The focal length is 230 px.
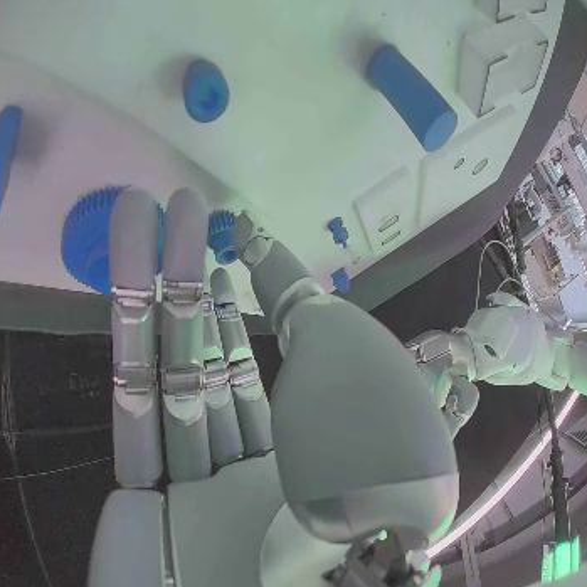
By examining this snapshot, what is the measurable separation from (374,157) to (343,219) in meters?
0.062

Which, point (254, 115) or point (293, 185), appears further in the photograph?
point (293, 185)

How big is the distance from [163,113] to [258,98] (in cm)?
3.6

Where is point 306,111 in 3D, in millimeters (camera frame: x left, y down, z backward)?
(-7, -67, -93)

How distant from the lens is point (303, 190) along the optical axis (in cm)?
14.7

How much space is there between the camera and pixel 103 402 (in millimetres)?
513

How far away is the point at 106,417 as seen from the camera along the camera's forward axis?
50.7cm

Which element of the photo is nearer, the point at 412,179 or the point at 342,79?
the point at 342,79

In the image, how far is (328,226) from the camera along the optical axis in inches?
7.94

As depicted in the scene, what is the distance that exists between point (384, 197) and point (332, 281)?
0.514 feet

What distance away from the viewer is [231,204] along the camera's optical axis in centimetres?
13.2

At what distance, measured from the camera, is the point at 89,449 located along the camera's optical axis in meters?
0.419

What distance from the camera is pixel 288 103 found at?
86 mm

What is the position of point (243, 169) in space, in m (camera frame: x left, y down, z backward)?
(0.024, -0.049, -0.104)

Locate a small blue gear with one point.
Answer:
[226,224]

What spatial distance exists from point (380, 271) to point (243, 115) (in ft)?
1.199

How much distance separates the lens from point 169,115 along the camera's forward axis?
6.6cm

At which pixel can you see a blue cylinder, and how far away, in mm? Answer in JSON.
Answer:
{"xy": [412, 95], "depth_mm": 66}

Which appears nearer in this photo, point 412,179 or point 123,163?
point 123,163
